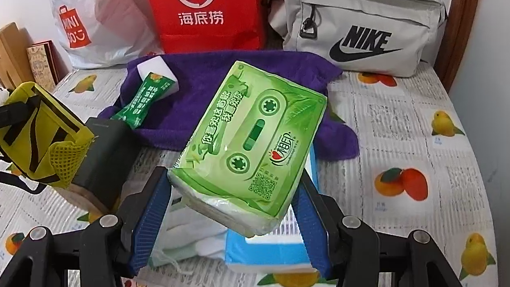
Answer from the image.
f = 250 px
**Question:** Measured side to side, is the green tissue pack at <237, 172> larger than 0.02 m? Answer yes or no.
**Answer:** yes

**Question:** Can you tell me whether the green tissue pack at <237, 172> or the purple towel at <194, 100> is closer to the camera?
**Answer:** the green tissue pack

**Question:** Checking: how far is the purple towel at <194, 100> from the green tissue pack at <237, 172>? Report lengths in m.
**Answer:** 0.33 m

